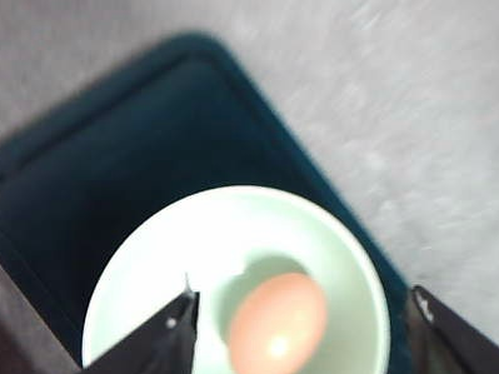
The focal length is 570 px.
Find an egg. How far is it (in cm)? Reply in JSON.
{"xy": [275, 332], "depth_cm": 30.4}
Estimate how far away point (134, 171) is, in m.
0.314
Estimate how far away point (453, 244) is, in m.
0.351
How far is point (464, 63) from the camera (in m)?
0.372
